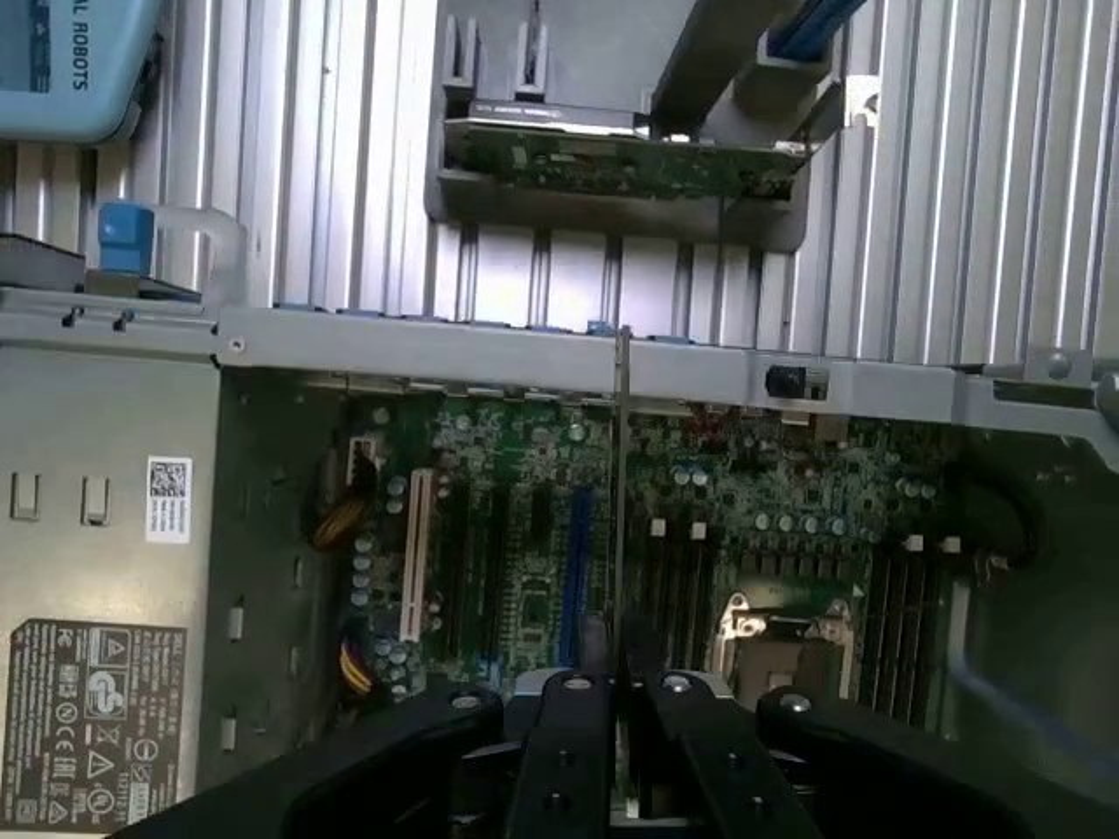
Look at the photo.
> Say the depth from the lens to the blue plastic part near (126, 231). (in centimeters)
20.3
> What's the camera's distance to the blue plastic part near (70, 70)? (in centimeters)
31.8
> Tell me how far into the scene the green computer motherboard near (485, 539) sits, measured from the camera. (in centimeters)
35.6
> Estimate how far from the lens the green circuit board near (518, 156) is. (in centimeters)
31.7
